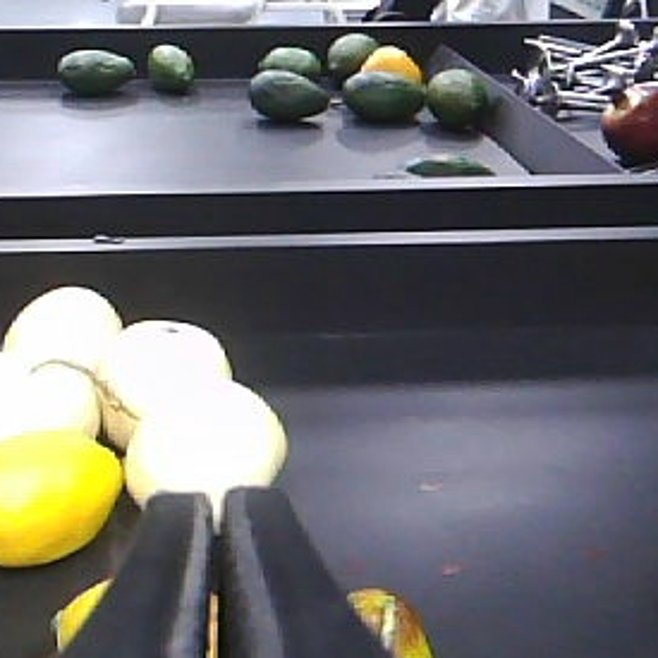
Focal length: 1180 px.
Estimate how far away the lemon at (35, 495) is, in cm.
58.1
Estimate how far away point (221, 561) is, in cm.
10.3
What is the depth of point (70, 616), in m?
0.494
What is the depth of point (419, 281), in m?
0.846
